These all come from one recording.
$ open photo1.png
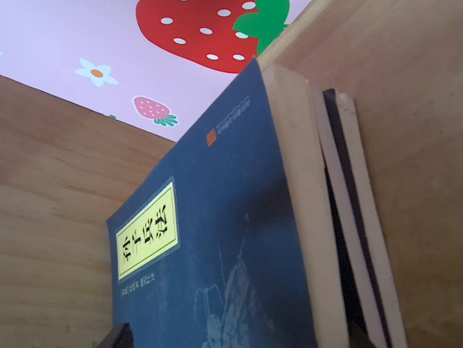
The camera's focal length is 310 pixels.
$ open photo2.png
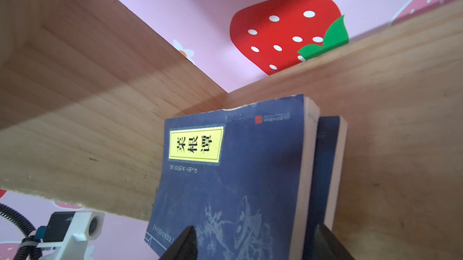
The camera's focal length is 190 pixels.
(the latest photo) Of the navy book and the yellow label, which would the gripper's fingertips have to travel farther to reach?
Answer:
The yellow label
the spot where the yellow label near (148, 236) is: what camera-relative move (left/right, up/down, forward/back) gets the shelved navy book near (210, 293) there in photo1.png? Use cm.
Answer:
3.8 centimeters left / 0.7 centimeters up / 5.6 centimeters forward
